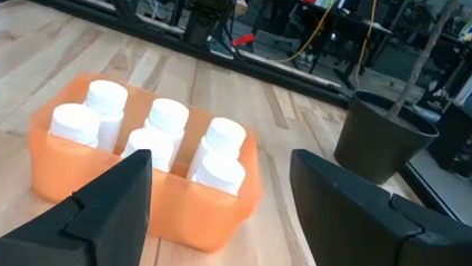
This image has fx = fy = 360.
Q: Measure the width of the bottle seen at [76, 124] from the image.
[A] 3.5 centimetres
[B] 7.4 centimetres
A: A
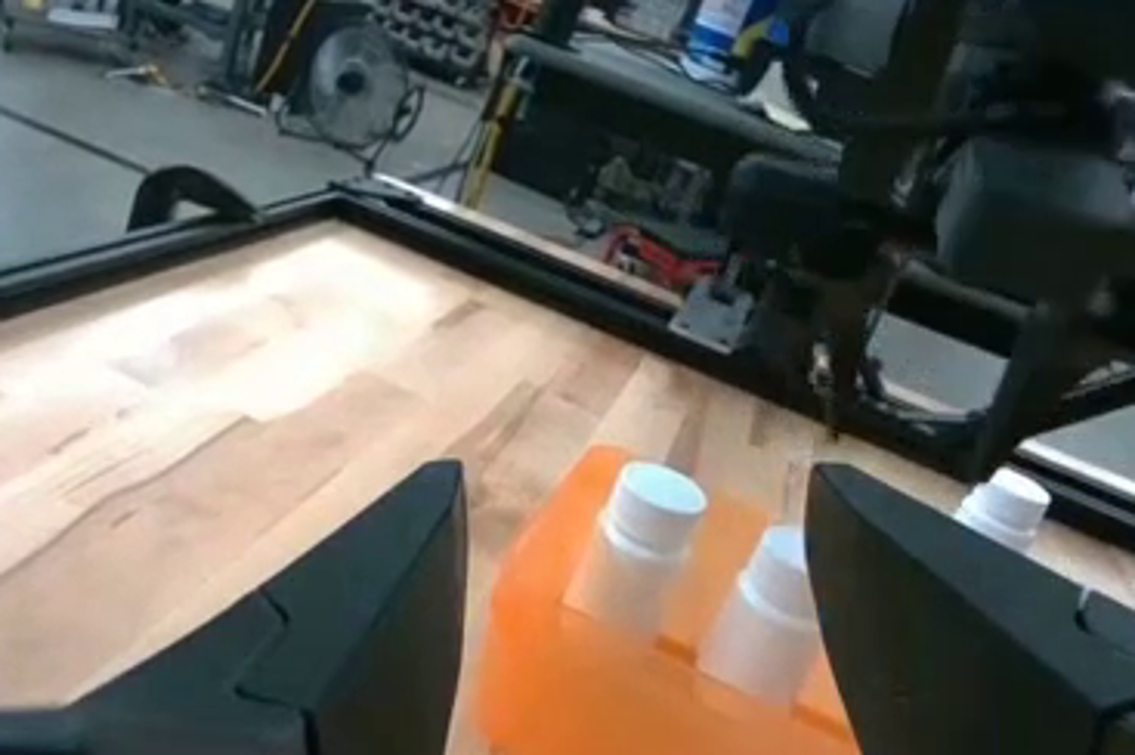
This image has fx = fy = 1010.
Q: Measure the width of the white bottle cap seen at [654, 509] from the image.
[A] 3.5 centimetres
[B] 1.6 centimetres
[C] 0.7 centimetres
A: A
